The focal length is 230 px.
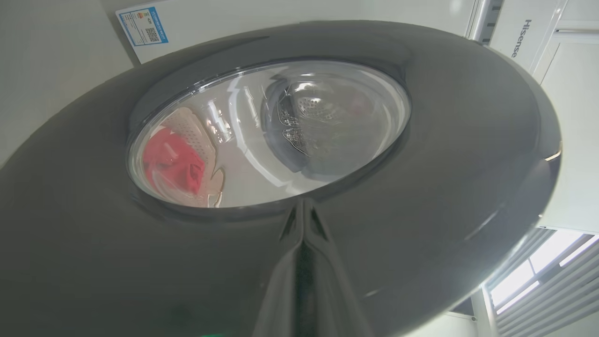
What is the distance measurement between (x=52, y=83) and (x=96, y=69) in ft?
0.330

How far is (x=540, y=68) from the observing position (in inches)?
13.83

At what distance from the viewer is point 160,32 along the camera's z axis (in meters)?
0.437

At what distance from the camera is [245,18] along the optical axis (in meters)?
0.393

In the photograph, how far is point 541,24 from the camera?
1.023ft

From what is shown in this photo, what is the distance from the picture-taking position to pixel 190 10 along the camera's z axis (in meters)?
0.402

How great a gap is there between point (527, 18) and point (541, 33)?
0.120 ft

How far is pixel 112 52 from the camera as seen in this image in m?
0.474

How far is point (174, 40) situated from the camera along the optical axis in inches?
17.42

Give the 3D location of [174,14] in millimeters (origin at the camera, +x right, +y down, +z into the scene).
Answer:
(-235, -310, 410)

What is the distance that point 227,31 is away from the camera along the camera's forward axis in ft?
1.365

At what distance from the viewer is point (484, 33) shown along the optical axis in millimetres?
341

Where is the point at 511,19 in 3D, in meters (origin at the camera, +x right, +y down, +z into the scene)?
(0.313, -0.240, 0.319)

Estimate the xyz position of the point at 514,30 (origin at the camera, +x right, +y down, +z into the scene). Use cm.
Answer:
(32.5, -22.9, 32.7)
